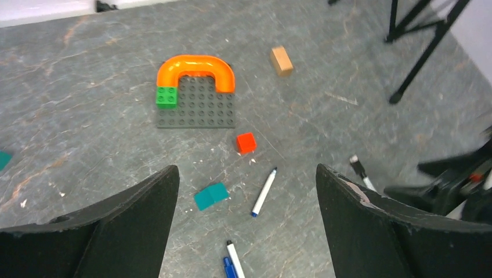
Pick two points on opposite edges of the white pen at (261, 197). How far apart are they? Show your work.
True span ≈ 8.6 cm
Opposite edges: (253, 216), (275, 167)
Span in pixels = √((275 - 253)² + (216 - 167)²) = 54 px
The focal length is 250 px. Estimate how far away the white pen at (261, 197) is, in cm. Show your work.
Depth = focal length · true span / span in pixels = 250 · 8.6 / 54 = 39.8 cm
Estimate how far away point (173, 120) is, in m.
0.41
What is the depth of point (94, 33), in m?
0.45
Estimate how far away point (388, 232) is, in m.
0.07
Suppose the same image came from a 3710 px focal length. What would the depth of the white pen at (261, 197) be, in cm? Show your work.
Depth = focal length · true span / span in pixels = 3710 · 8.6 / 54 = 590.9 cm
